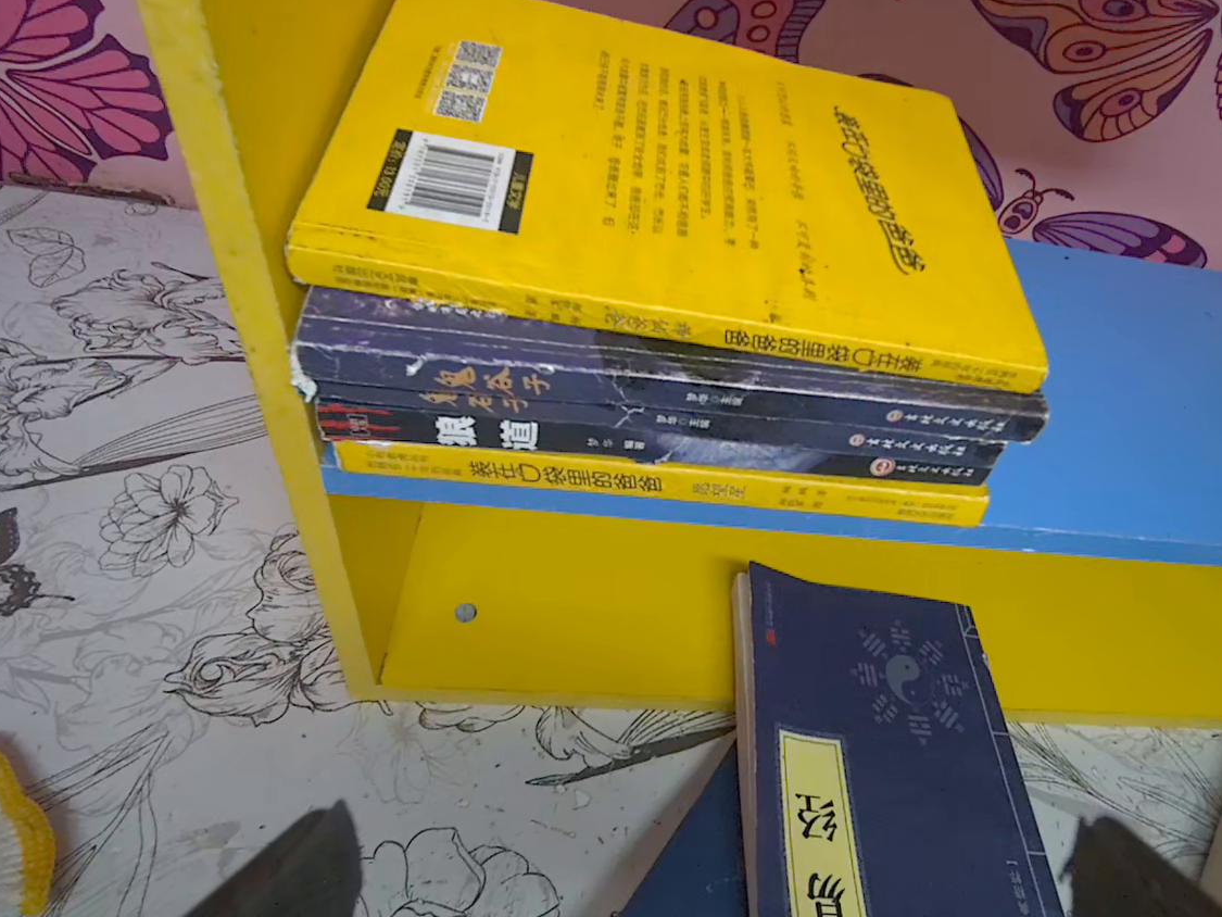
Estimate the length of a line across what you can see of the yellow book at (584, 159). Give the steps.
Physical span ≈ 20.4 cm
Endpoints: (341, 121), (996, 225)
Apparent span = √((996 - 341)² + (225 - 121)²) = 663 px
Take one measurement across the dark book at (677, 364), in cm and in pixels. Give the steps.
Physical span ≈ 17.1 cm
Endpoints: (296, 340), (943, 382)
Apparent span = √((943 - 296)² + (382 - 340)²) = 648 px
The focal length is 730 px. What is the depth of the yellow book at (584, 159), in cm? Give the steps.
Depth = focal length × physical span / apparent span = 730 × 20.4 / 663 = 22.5 cm
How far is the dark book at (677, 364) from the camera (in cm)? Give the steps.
Depth = focal length × physical span / apparent span = 730 × 17.1 / 648 = 19.3 cm
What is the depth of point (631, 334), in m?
0.20
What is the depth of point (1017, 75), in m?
0.54
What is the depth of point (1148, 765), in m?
0.38
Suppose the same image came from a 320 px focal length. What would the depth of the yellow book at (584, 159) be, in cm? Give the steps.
Depth = focal length × physical span / apparent span = 320 × 20.4 / 663 = 9.8 cm
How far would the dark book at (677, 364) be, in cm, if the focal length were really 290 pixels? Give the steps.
Depth = focal length × physical span / apparent span = 290 × 17.1 / 648 = 7.7 cm
